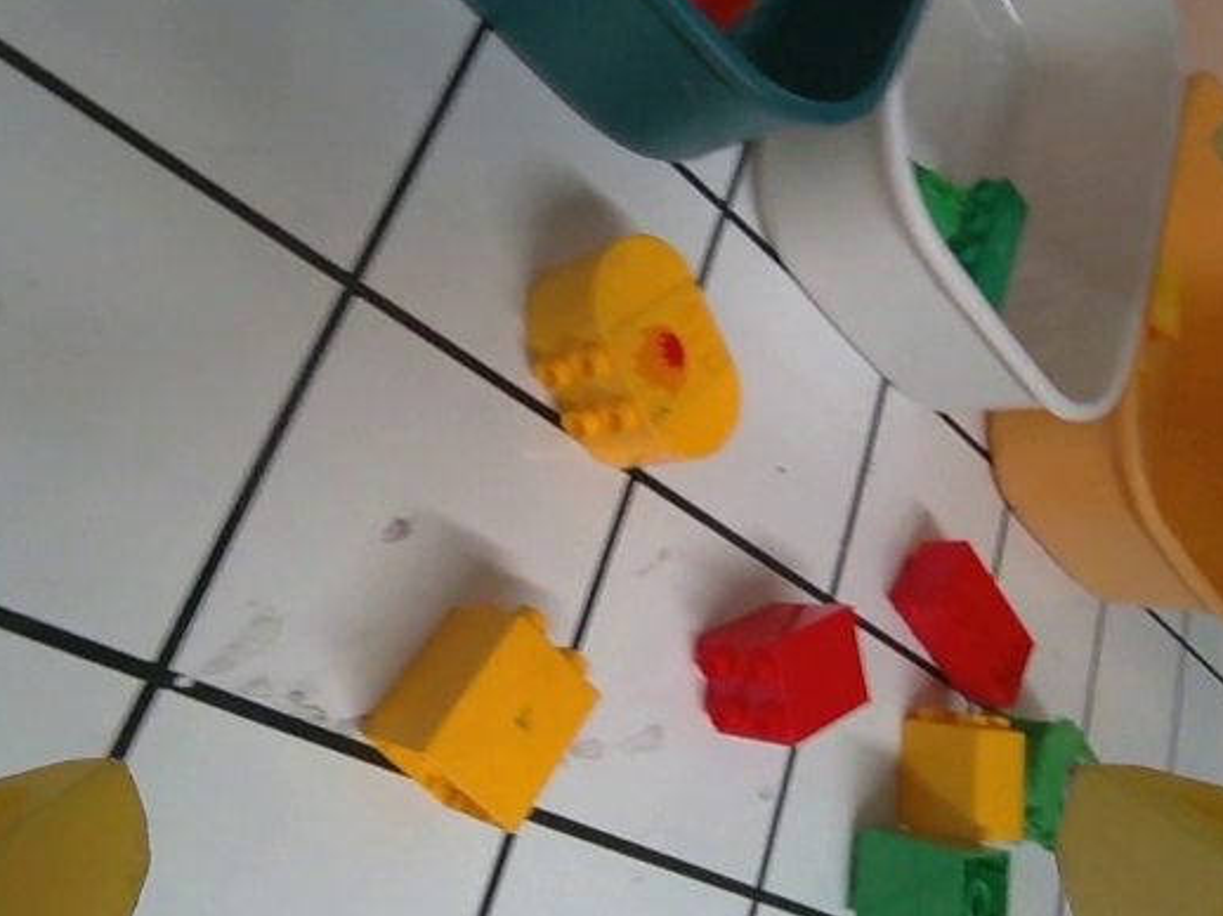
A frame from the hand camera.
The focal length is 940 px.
[INFO] object width the yellow brick at (480,711): 43 mm
[INFO] real distance the green brick at (929,888) to the yellow brick at (480,711): 184 mm
